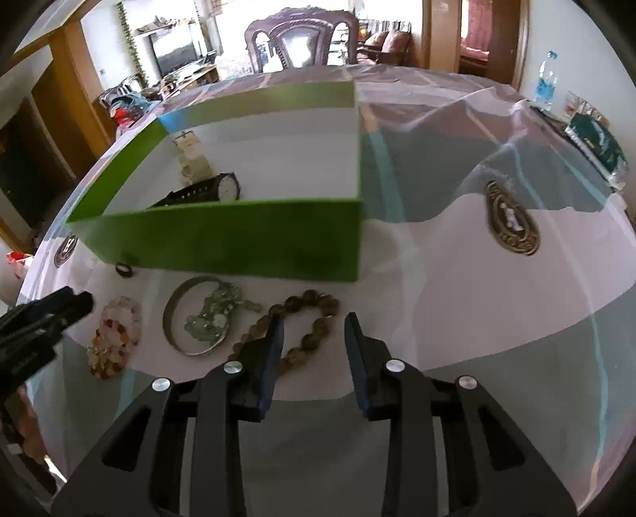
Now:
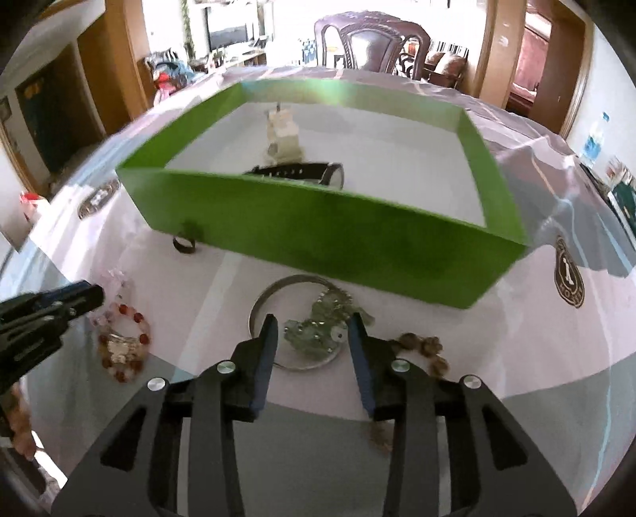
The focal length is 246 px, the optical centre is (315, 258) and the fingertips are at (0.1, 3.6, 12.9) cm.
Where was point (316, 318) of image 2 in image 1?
[206, 310]
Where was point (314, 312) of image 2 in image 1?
[205, 306]
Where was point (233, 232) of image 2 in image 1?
[155, 253]
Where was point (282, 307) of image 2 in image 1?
[188, 306]
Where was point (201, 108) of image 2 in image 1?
[127, 151]
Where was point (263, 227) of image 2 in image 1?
[174, 245]
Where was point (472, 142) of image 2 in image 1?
[356, 113]
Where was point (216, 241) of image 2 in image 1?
[146, 263]
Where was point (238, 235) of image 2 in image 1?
[159, 255]
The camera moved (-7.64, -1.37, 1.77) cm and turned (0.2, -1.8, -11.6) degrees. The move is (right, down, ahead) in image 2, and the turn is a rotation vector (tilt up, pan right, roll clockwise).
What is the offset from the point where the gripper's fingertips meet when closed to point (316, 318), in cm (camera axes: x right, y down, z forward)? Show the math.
Same point in image 1: (206, 310)
Lens distortion: too large to triangulate
Depth ≈ 14.4 cm
Right of the camera = (x - centre x) × depth / focal length = (316 - 315) × 14.4 / 246 = 0.1 cm
Down from the camera = (y - centre y) × depth / focal length = (318 - 258) × 14.4 / 246 = 3.5 cm
Offset = (right, down, depth) - fingertips = (0.1, 3.5, 14.4) - (0.1, 3.6, 12.9) = (0.0, -0.1, 1.5) cm
Between the fingers? maybe
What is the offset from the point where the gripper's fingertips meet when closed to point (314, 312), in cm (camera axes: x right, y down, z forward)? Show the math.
Same point in image 1: (205, 306)
Lens distortion: too large to triangulate
Depth ≈ 14.7 cm
Right of the camera = (x - centre x) × depth / focal length = (314 - 315) × 14.7 / 246 = -0.1 cm
Down from the camera = (y - centre y) × depth / focal length = (312 - 258) × 14.7 / 246 = 3.2 cm
Offset = (right, down, depth) - fingertips = (-0.1, 3.2, 14.7) - (0.1, 3.6, 12.9) = (-0.2, -0.4, 1.8) cm
Between the fingers? no
